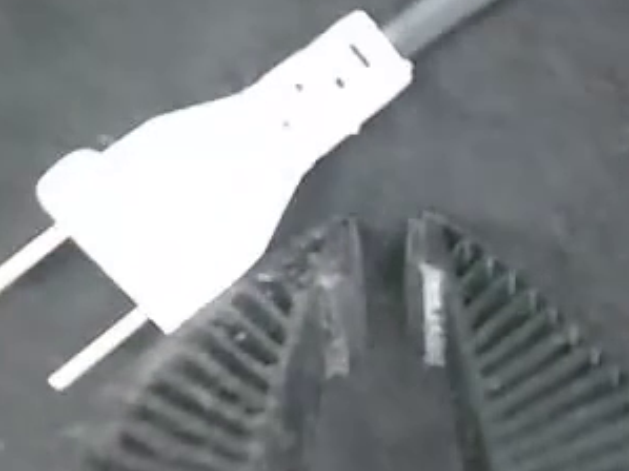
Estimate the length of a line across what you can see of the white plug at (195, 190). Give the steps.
Actual size ≈ 2.1 cm
Edge pixels: (143, 124), (252, 263)
Size in the image = √((252 − 143)² + (263 − 124)²) = 177 px
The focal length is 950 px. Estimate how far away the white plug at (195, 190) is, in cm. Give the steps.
Depth = focal length × actual size / size in the image = 950 × 2.1 / 177 = 11.3 cm
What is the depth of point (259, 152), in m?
0.111
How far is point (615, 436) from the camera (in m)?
0.089
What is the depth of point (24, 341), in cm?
11.5
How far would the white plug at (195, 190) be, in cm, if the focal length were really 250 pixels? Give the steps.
Depth = focal length × actual size / size in the image = 250 × 2.1 / 177 = 3.0 cm
